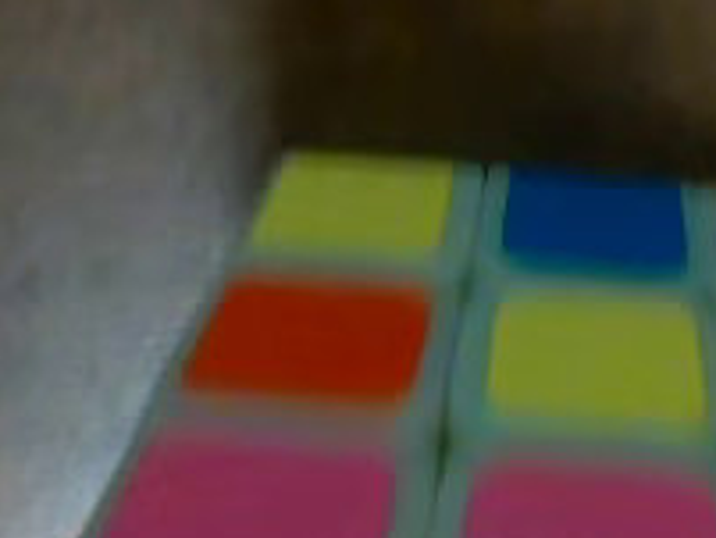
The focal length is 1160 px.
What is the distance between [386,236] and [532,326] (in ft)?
0.053

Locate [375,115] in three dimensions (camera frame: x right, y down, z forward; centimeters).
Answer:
(0.2, -1.3, 10.4)

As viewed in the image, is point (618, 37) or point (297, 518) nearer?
point (297, 518)

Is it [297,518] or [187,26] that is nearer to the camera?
[297,518]

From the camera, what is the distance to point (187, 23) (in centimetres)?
10.3

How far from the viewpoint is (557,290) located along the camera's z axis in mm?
85

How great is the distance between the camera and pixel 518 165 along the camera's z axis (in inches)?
4.09

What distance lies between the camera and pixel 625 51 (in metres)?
0.096

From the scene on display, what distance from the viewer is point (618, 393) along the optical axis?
0.074 meters

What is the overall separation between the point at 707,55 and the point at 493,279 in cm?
2.8

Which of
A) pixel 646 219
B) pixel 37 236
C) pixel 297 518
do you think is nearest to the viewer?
pixel 297 518

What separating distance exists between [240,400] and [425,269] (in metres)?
0.019

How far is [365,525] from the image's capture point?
66 mm

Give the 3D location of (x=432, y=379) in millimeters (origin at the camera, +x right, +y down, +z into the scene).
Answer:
(5, 7, 77)

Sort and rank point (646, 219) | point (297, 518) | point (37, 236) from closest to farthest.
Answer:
point (297, 518), point (646, 219), point (37, 236)

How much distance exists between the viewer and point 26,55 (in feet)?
0.353

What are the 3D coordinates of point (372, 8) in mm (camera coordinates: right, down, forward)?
(2, -22, 99)

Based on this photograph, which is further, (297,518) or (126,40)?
(126,40)

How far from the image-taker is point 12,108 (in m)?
0.111

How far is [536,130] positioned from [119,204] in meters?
0.039

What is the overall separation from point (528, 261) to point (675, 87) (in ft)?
0.074

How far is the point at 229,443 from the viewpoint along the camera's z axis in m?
0.072

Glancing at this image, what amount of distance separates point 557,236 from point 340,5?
27 mm
